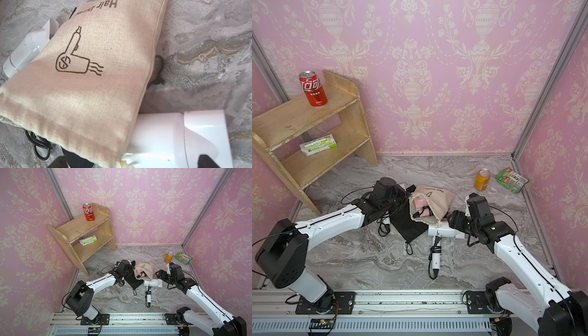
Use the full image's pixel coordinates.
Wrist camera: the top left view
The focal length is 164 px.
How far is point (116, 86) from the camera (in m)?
0.198
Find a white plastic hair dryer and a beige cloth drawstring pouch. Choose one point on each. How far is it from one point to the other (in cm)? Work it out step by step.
White plastic hair dryer: at (30, 47), depth ≈ 34.6 cm
Beige cloth drawstring pouch: at (78, 85), depth ≈ 21.0 cm
Gap across the image ≈ 15.7 cm
Depth gap = 34.6 - 21.0 = 13.6 cm
Distance = √(gap across the image² + depth gap²) = √(15.7² + 13.6²) = 20.8 cm
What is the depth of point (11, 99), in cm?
20.7
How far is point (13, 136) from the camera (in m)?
0.474
